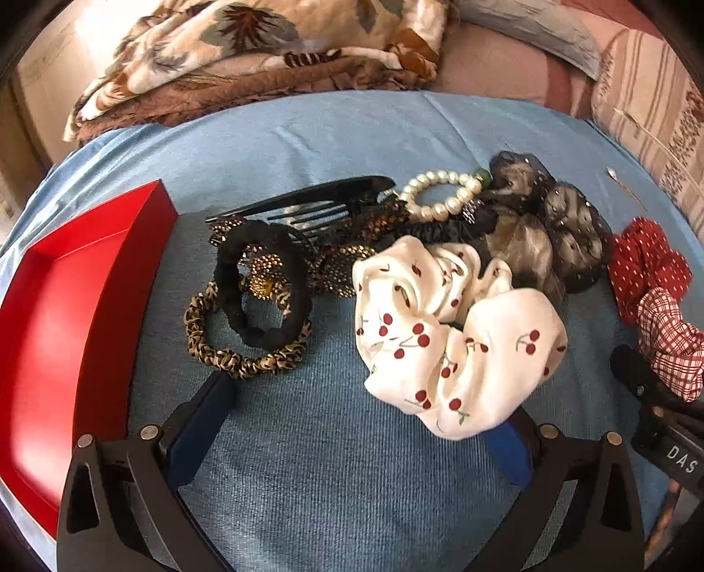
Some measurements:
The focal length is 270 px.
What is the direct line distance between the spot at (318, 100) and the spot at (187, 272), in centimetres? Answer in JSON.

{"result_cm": 29.0}

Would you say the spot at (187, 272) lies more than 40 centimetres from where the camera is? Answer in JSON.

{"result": false}

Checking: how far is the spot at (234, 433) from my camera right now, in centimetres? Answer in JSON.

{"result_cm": 9.5}

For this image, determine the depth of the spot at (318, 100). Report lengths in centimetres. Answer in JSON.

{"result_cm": 29.0}

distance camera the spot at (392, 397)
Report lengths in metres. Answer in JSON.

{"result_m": 0.074}

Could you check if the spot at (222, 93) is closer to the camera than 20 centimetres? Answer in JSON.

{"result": false}

